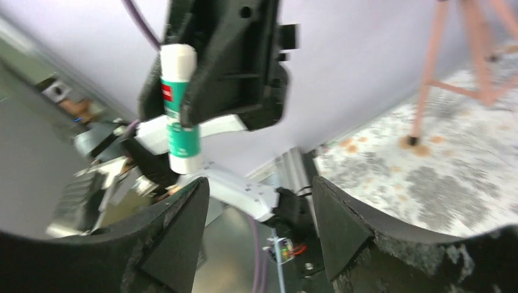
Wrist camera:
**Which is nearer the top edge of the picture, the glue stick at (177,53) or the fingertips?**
The glue stick at (177,53).

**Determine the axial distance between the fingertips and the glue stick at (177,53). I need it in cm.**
4.6

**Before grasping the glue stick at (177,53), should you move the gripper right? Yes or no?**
No.

